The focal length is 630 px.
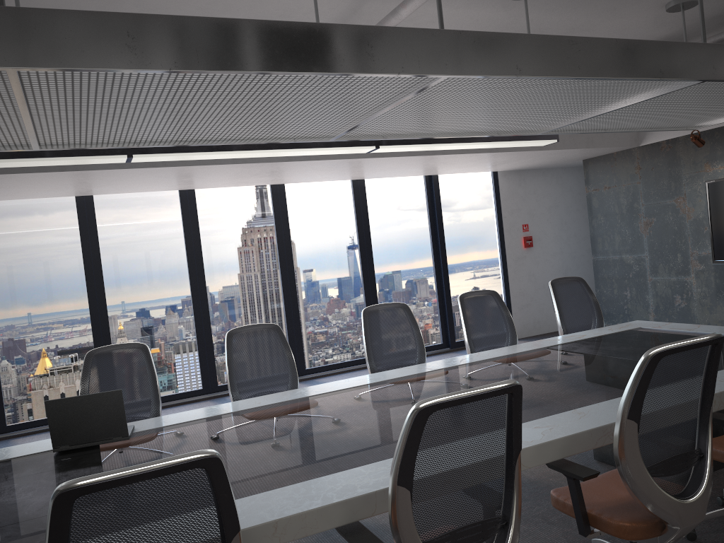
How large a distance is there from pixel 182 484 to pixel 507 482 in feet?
3.51

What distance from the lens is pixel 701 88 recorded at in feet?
11.9

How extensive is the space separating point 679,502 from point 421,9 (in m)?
3.77

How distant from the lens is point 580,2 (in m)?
4.93

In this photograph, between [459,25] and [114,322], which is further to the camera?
[114,322]

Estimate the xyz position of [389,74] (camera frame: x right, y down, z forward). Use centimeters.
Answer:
(11, -79, 252)

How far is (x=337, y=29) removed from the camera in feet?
7.98

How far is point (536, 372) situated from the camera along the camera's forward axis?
3.80 metres

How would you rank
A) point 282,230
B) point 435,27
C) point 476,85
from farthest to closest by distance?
point 282,230
point 435,27
point 476,85

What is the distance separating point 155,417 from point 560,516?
2.40 meters

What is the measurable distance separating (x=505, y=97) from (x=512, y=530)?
2.16 metres

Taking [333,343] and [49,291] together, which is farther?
[333,343]

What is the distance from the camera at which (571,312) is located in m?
5.41

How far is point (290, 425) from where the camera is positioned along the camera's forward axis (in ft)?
10.6

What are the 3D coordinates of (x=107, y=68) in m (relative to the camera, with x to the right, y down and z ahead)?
(-0.85, -0.68, 2.09)

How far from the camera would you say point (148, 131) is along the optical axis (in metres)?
3.15

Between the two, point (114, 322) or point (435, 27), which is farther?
point (114, 322)

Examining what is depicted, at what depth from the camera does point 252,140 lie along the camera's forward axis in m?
3.66

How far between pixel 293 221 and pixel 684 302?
16.4ft

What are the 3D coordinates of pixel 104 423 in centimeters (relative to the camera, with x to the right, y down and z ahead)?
(-132, 78, 322)

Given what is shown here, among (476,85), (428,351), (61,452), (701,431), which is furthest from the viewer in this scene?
(428,351)

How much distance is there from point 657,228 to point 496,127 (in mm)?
4780

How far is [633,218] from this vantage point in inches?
327
